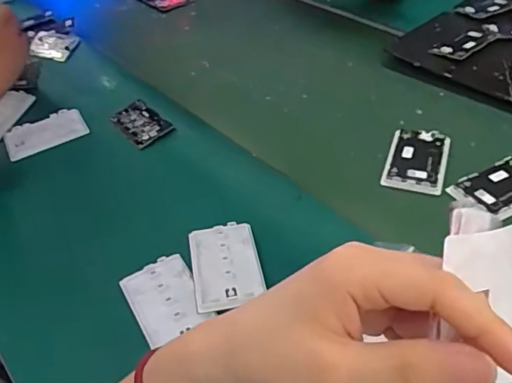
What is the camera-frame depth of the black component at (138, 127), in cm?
67.3
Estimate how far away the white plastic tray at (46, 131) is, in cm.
65.6
